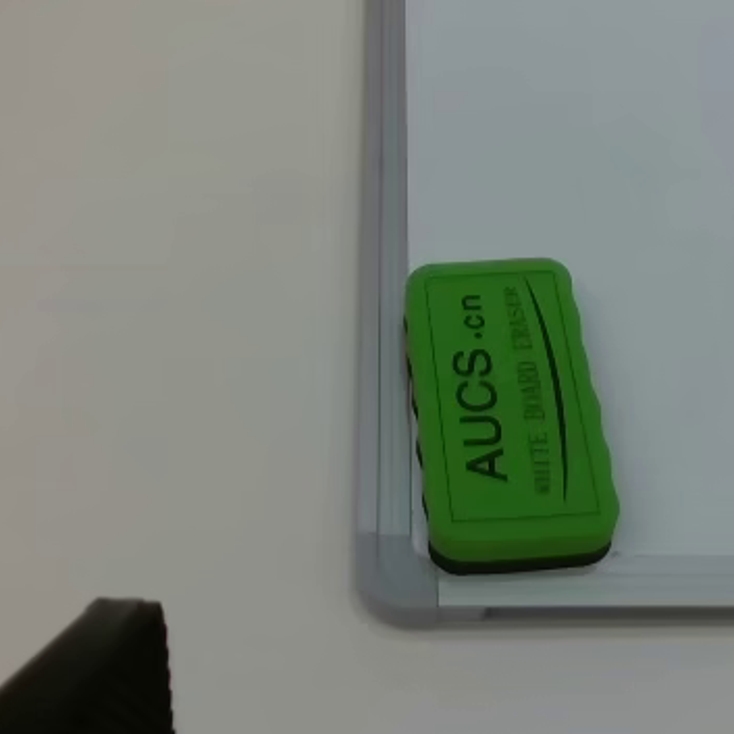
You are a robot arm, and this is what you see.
The true width of the eraser is six centimetres.
